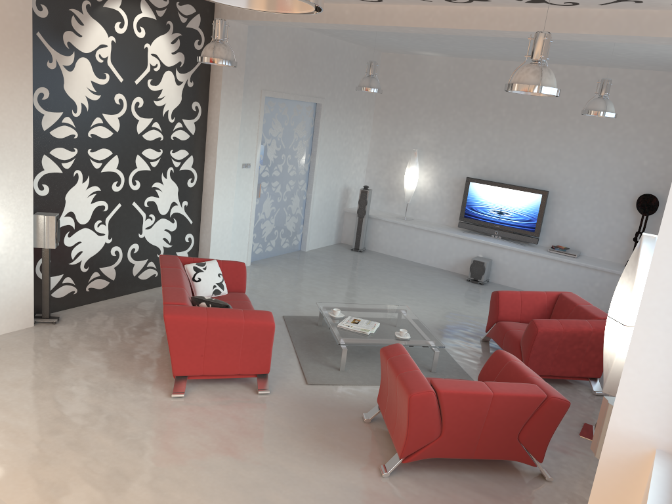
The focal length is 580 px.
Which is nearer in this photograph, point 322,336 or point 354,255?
point 322,336

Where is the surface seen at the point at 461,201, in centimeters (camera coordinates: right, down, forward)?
(220, -88, 1020)

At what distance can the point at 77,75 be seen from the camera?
5.76 m

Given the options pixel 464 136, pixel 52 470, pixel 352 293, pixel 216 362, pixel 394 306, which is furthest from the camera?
pixel 464 136

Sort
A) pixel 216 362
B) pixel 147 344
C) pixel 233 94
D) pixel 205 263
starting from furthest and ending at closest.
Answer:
pixel 233 94
pixel 205 263
pixel 147 344
pixel 216 362

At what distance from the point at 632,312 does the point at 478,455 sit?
1715 mm

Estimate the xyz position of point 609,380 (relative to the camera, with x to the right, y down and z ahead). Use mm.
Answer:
(2268, 1067, 4817)

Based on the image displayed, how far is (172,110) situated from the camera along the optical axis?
6.86 m

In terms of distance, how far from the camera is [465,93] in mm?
9890

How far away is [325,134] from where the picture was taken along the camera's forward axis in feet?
31.7

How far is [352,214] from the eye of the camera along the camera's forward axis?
10724 millimetres

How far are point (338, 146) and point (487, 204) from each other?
271 cm

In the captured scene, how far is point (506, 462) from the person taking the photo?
14.5 ft

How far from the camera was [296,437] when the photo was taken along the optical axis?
14.5 ft

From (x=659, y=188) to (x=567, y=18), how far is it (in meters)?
4.64

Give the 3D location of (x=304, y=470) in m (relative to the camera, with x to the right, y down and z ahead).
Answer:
(-0.22, 1.51, 4.03)

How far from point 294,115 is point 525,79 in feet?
18.0

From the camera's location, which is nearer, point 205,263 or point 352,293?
point 205,263

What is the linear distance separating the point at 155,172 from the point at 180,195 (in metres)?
0.51

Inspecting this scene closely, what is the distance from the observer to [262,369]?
16.6ft

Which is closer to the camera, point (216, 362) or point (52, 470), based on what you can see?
point (52, 470)

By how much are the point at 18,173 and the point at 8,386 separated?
6.30 feet

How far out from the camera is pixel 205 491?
369cm
